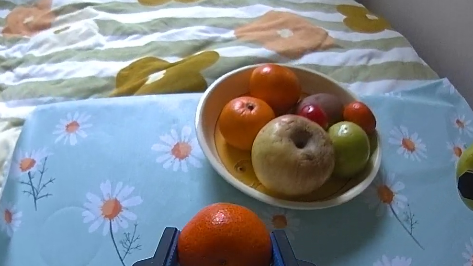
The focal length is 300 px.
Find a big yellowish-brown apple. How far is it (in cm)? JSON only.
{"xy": [292, 156], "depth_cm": 22.9}
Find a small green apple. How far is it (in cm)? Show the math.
Location: (350, 149)
Opposite edges: (346, 120), (354, 175)
Size in the image = √((354 - 346)² + (175 - 120)²) = 56 px
Physical size ≈ 5.3 cm
Depth = focal length · physical size / size in the image = 300 · 5.3 / 56 = 28.4 cm
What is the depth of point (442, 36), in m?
0.788
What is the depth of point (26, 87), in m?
0.659
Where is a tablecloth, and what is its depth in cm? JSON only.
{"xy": [132, 166], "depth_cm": 30.0}
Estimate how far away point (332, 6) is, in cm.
96.5
